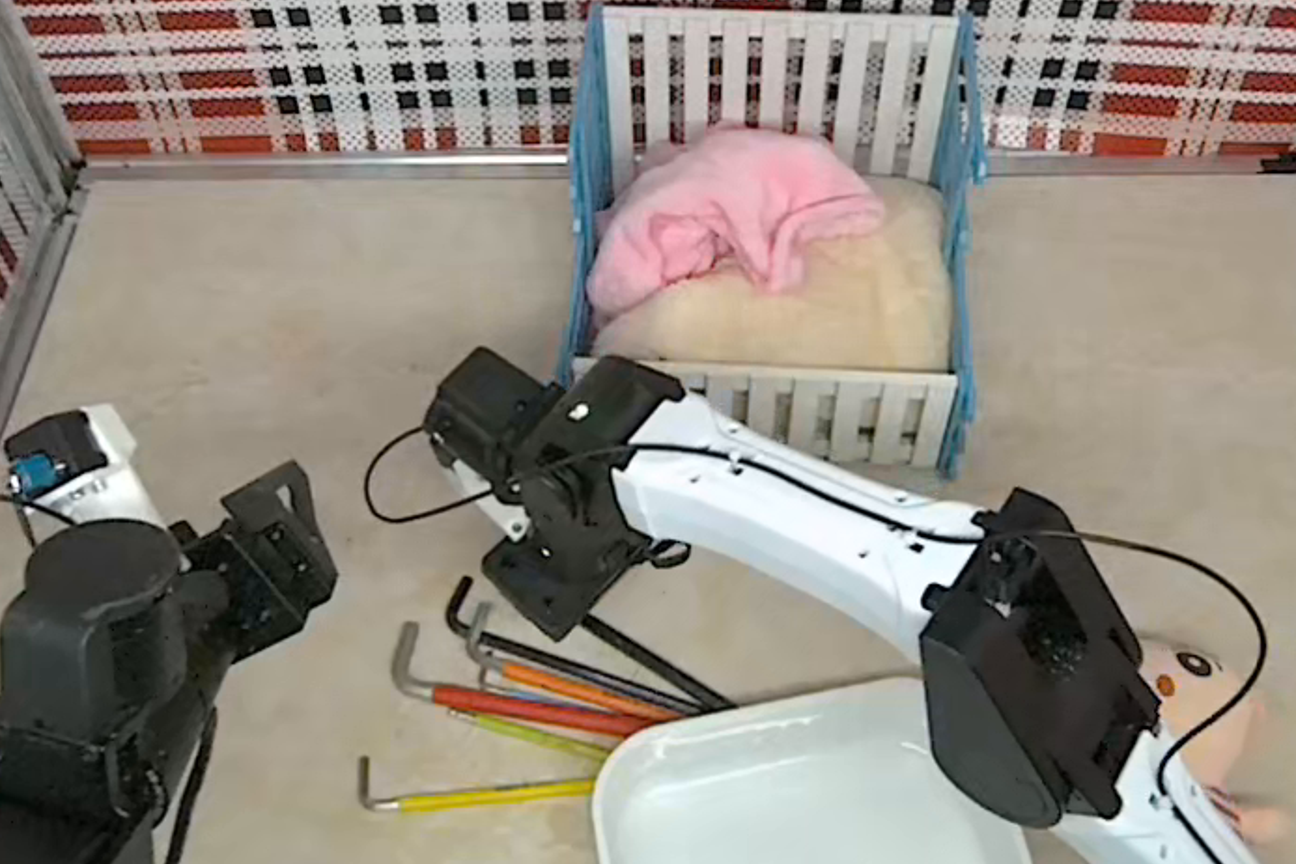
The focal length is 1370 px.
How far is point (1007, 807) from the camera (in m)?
0.610
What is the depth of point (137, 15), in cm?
117.1
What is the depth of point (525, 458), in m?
0.717
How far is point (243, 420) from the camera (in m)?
1.070
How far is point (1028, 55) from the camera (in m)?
1.217
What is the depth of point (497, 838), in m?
0.864
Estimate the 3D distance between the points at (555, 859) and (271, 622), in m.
0.314
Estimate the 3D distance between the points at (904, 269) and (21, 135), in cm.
76.9
